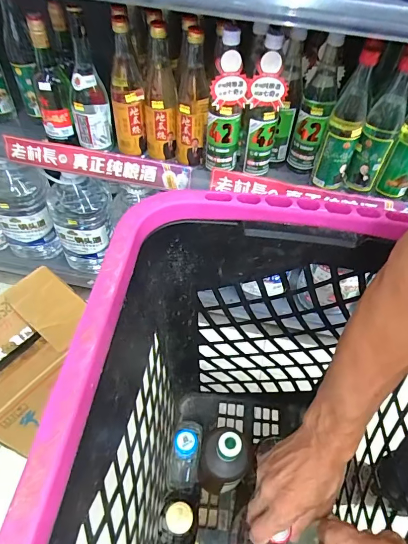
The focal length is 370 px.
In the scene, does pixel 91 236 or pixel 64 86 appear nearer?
pixel 64 86

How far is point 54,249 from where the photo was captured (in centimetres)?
107.5

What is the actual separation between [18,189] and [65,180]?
148 millimetres

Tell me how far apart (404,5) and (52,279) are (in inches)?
31.91

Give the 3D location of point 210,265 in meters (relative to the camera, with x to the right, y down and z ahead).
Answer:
(0.008, -0.008, 0.453)

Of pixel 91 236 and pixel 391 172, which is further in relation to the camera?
pixel 91 236

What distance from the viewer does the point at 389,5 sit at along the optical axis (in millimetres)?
507

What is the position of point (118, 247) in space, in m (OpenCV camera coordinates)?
(-0.078, -0.023, 0.341)

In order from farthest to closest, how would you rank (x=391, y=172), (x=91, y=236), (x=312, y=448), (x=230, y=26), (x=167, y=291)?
(x=91, y=236), (x=391, y=172), (x=230, y=26), (x=167, y=291), (x=312, y=448)

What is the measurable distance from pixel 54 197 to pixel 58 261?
22.1 centimetres

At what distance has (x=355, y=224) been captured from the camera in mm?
389

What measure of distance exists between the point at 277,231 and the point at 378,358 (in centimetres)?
17.1

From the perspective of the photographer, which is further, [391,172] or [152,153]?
[152,153]

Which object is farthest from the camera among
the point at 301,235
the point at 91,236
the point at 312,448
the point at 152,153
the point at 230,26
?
the point at 91,236

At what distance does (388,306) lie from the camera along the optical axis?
29.3cm

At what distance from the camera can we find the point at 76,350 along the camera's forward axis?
275mm

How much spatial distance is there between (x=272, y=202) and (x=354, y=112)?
1.299 ft

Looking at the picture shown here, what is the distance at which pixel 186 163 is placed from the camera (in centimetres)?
78.8

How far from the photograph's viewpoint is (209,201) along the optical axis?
0.39 meters

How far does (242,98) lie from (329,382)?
20.30 inches

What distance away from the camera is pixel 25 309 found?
0.83 metres

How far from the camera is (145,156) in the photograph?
32.32 inches

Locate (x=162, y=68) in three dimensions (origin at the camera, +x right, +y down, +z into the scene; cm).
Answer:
(-8.1, -40.2, 74.0)
